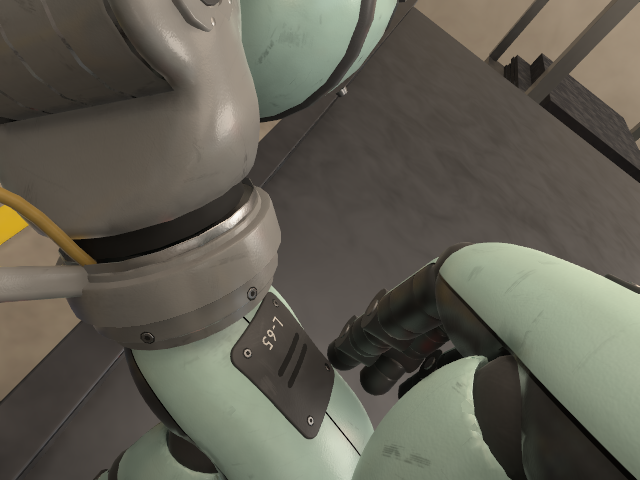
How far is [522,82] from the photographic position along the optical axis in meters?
2.373

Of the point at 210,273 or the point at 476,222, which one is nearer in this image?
the point at 210,273

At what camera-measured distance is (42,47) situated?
0.371 feet

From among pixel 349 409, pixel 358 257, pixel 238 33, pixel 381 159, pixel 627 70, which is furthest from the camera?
pixel 627 70

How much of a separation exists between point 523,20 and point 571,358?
304.1 cm

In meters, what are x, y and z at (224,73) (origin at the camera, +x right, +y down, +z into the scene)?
(-0.022, -0.039, 0.125)

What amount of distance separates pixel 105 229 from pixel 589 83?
470.7 cm

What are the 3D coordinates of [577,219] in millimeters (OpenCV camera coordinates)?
(450, -36, 928)

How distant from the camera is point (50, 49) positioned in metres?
0.113

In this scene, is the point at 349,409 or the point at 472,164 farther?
the point at 472,164

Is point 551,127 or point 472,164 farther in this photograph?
point 551,127

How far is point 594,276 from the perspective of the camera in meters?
0.096

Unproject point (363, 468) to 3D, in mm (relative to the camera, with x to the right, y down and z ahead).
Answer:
(8, 41, 95)

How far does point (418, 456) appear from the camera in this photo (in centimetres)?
8.5

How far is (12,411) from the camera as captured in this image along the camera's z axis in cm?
25.1

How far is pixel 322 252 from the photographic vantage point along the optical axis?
0.493m

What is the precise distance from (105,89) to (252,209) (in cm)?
4.9

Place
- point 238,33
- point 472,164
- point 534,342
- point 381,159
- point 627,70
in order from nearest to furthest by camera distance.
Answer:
point 534,342, point 238,33, point 381,159, point 472,164, point 627,70

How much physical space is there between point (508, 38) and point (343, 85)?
2435 millimetres

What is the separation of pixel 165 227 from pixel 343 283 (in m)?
0.354

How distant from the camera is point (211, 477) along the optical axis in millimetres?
161

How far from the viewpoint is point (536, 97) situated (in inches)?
66.78

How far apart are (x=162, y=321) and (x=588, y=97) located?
9.275ft
